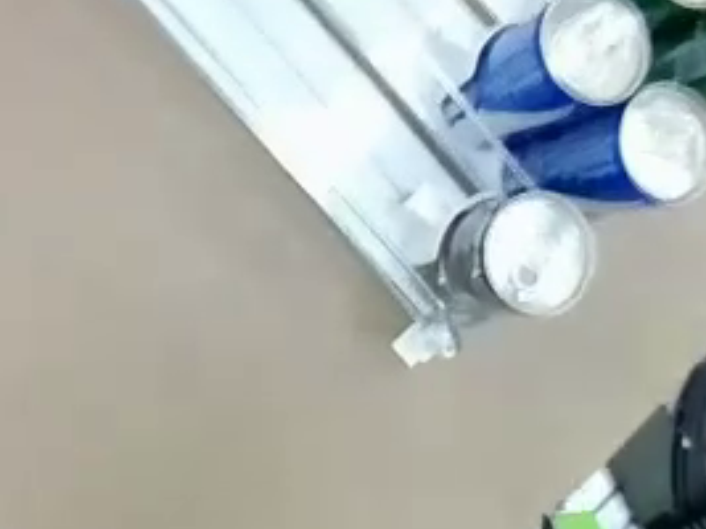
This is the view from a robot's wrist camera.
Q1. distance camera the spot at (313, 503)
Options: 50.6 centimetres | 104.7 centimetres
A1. 50.6 centimetres

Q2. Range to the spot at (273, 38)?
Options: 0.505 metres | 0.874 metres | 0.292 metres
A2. 0.505 metres

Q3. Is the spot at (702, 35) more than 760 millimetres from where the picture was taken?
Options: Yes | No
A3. No

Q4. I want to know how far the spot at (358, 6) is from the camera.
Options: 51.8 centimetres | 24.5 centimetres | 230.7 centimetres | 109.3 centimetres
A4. 51.8 centimetres

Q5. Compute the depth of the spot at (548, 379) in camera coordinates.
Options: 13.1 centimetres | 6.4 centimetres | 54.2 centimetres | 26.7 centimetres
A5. 54.2 centimetres

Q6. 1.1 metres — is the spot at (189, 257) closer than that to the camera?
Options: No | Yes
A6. Yes

